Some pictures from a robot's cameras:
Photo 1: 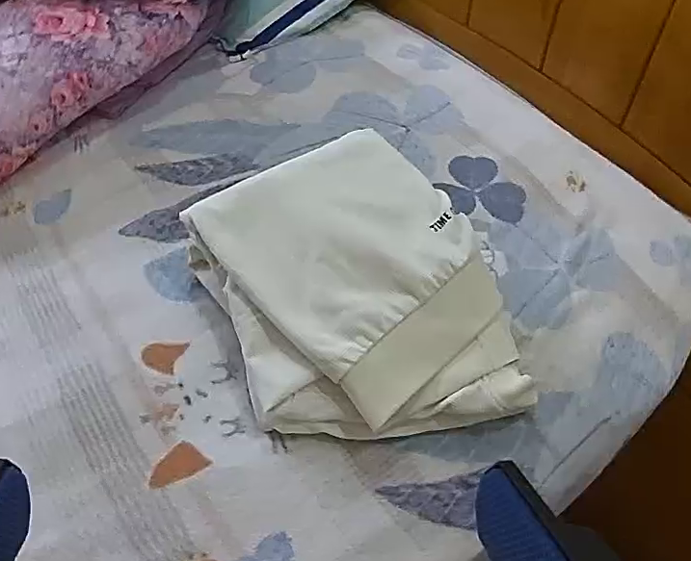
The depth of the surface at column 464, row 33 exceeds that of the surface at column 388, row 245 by 41.9 cm.
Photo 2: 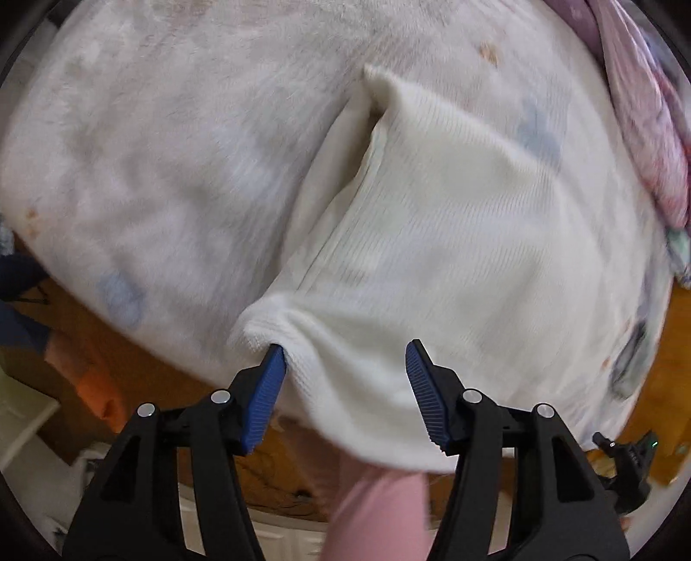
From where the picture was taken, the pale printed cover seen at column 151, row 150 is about 9.7 cm away.
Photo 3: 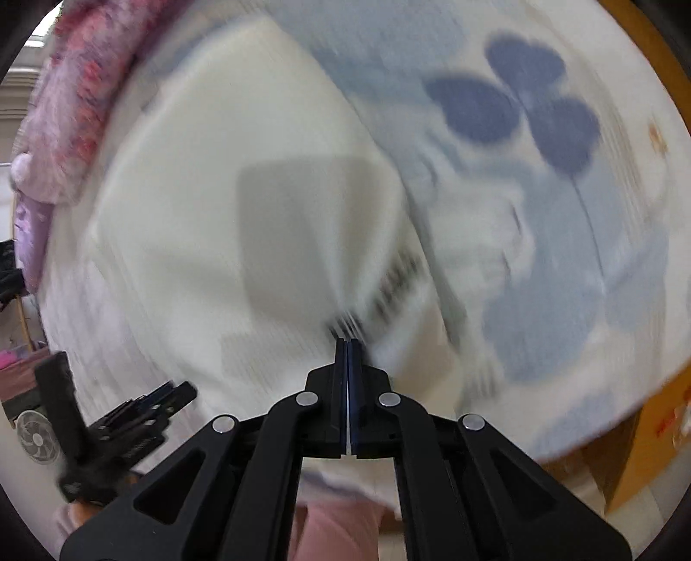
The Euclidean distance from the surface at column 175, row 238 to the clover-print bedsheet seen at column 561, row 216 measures 28.1 cm.
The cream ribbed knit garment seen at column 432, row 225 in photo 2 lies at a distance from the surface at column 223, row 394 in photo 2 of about 11.3 cm.
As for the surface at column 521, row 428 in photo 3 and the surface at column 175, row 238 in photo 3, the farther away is the surface at column 521, row 428 in photo 3.
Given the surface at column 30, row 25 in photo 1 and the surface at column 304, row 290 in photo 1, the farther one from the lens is the surface at column 30, row 25 in photo 1.
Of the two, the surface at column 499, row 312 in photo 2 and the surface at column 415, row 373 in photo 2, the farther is the surface at column 499, row 312 in photo 2.
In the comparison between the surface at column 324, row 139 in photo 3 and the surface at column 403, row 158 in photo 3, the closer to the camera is the surface at column 324, row 139 in photo 3.
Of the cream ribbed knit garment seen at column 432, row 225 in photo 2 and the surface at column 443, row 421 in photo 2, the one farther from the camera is the cream ribbed knit garment seen at column 432, row 225 in photo 2.
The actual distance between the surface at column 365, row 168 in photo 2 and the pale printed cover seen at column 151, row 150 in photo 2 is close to 11.1 cm.
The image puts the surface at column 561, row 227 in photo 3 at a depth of 14.6 cm.
